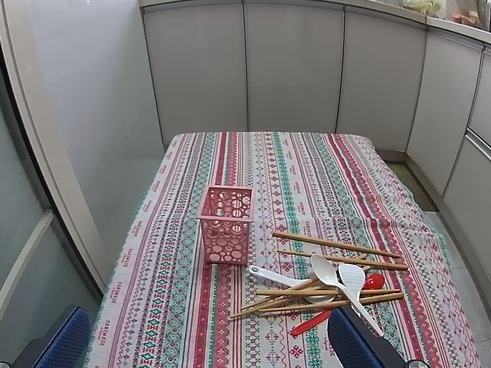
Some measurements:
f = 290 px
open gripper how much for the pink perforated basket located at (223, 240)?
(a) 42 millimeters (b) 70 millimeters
b
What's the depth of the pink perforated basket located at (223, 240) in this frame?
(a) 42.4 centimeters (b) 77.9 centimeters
a
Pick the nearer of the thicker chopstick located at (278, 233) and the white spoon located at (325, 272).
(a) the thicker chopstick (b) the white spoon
b
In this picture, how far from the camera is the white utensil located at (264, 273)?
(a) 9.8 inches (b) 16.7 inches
b
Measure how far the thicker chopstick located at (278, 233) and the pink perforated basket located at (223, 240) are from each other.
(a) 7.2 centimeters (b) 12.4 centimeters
b
